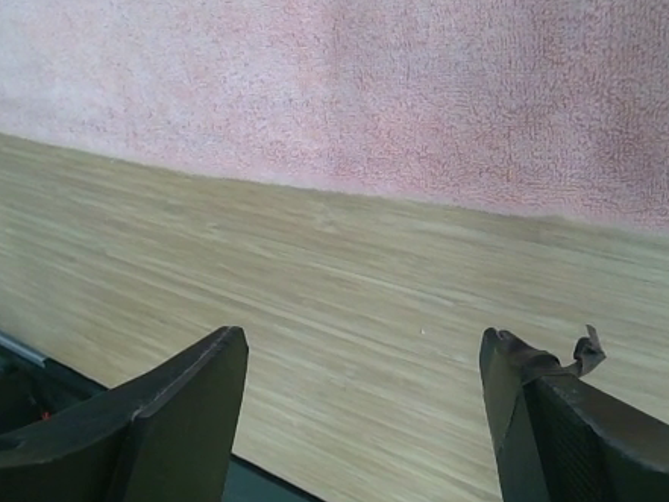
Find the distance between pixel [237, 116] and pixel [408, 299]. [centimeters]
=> I get 11.4cm.
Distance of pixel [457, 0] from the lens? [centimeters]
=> Approximately 19.8cm.
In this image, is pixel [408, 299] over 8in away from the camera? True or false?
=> true
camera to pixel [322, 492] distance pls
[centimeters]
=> I'd say 36.0cm.
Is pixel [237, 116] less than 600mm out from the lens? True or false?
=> true
